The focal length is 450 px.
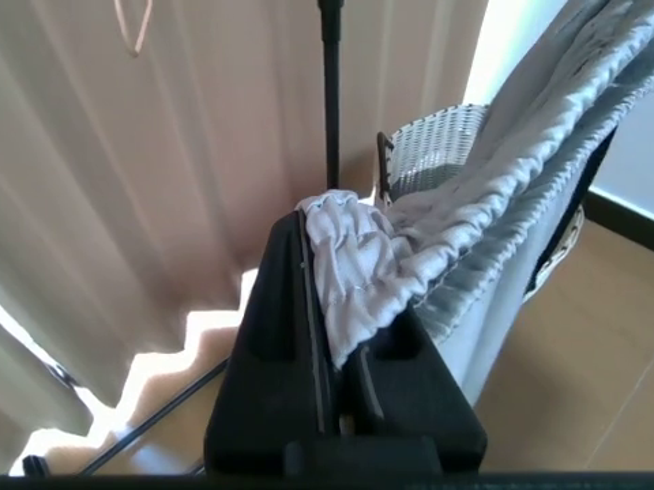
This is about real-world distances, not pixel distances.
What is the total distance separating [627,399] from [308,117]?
953mm

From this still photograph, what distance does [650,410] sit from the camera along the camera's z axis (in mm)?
1056

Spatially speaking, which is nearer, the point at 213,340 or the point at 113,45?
the point at 113,45

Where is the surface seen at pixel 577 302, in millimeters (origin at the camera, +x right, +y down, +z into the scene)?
(646, 150, 1229)

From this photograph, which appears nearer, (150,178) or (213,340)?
(150,178)

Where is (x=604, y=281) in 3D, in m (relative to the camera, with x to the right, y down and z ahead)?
(0.739, 0.096, 1.274)

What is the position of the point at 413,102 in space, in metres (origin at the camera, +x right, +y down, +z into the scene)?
(0.234, -0.397, 1.261)

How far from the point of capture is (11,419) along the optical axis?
0.862m

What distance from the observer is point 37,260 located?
0.688 meters

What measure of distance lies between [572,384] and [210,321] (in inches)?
34.32

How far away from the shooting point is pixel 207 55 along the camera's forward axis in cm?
72.2

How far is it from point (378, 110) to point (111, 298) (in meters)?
0.776

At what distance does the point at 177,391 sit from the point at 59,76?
735 millimetres

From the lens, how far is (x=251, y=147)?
2.955 feet

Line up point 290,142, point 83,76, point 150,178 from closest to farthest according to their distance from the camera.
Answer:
point 83,76
point 150,178
point 290,142

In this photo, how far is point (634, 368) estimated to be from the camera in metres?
1.120

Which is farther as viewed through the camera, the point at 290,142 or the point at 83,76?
the point at 290,142

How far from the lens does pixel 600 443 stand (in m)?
1.003

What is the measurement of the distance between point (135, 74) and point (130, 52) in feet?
0.111

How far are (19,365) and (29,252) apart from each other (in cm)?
23.2

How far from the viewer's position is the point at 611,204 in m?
1.405

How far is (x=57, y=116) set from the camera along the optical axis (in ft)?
1.932

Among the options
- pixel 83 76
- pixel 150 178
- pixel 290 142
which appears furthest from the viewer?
pixel 290 142
